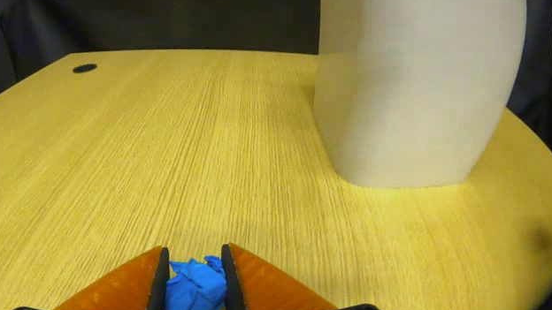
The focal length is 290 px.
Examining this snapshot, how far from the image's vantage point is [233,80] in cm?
44.4

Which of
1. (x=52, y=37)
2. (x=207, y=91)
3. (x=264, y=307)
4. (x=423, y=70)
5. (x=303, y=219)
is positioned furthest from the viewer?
(x=52, y=37)

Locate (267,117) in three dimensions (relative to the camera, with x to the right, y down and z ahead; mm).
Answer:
(-10, -52, 352)

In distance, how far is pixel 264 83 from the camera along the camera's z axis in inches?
17.50

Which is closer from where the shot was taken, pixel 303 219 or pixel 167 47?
pixel 303 219

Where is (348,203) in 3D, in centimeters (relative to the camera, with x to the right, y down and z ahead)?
(6.5, 4.8, 24.3)

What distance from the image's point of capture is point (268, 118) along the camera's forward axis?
350 mm

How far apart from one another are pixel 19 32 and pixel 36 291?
0.799 meters

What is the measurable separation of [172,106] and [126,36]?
36.5 centimetres

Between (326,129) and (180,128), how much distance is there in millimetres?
165

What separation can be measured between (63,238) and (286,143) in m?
0.241

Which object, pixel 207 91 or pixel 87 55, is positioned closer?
pixel 207 91

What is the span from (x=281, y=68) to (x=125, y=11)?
0.388m

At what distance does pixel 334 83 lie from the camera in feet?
0.874

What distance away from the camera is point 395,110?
207 mm

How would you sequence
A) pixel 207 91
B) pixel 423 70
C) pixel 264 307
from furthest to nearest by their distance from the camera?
pixel 207 91 → pixel 423 70 → pixel 264 307

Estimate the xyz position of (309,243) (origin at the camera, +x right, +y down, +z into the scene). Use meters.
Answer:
(0.028, 0.075, 0.205)

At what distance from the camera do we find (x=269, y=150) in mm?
295

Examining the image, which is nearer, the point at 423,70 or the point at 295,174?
the point at 423,70

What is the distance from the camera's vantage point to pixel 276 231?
0.690ft

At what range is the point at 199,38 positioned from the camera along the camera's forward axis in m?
0.560

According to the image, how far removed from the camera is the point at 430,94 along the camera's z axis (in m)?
0.196

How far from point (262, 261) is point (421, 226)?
171mm
